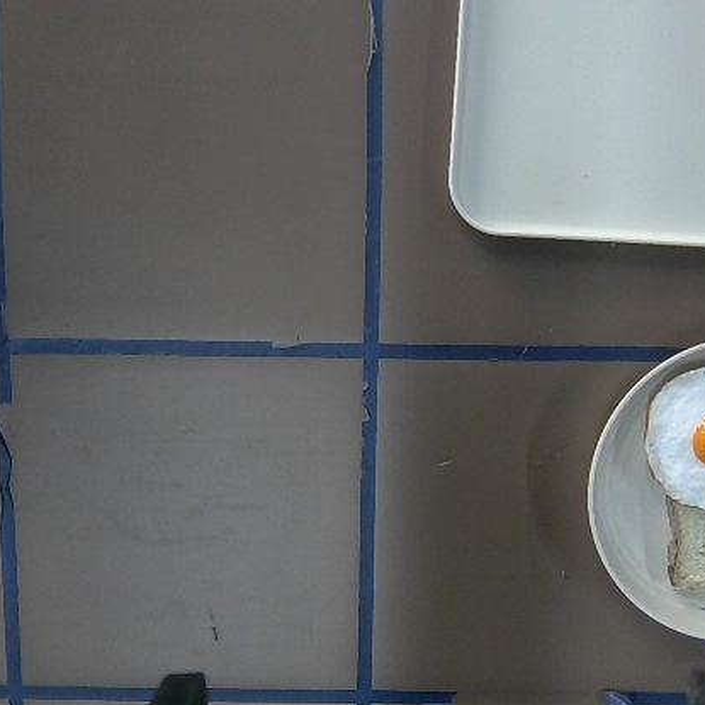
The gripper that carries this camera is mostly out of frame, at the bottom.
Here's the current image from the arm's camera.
In the photo, does the plate at pixel (631, 529) appear to the left of the hand?
no

Teleop check — nudging the hand 70 cm forward, would it still be short of the plate at pixel (631, 529)?
no

